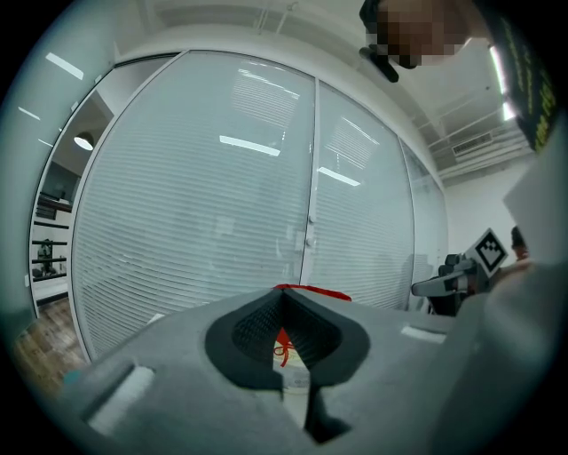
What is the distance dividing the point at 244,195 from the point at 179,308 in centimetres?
47.8

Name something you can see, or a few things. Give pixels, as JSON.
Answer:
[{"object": "container", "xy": [331, 294]}]

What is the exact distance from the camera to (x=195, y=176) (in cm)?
42.1

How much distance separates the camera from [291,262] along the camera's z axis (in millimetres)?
511

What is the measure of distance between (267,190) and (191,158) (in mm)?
326

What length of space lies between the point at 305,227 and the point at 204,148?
52.0 cm

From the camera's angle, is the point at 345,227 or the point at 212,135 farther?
the point at 345,227

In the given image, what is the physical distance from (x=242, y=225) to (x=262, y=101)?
0.654 metres

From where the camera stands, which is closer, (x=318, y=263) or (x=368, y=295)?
(x=318, y=263)

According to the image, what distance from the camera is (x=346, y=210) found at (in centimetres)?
63.7

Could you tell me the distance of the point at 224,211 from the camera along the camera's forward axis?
44.7 cm

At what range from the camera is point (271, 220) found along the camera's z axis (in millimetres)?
502

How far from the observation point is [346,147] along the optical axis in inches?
27.70

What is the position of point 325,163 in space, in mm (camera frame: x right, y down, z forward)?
(203, -312, 624)

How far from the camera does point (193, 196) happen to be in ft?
1.355

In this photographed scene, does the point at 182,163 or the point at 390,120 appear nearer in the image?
the point at 182,163

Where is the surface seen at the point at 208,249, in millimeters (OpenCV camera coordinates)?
(-261, 80, 415)

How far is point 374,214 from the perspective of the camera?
714mm
